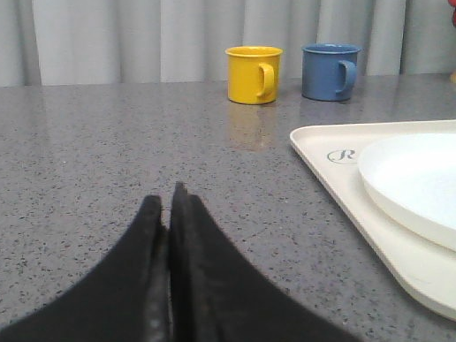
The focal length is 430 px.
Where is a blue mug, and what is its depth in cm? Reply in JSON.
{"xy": [329, 63], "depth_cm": 56.1}
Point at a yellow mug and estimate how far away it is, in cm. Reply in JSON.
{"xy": [253, 64], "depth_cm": 55.2}
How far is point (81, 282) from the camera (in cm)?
7.5
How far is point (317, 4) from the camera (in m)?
0.715
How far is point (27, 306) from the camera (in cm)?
23.1
